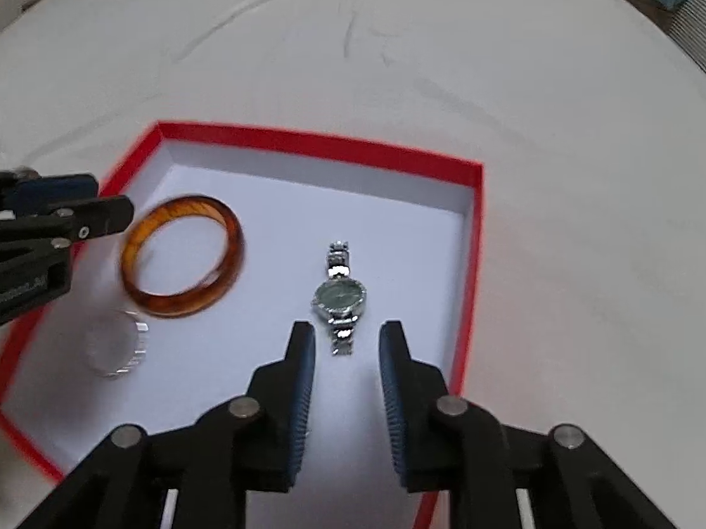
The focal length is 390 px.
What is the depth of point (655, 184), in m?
0.239
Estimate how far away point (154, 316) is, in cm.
18.3
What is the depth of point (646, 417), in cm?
14.1
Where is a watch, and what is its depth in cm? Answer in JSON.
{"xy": [340, 300], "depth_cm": 17.7}
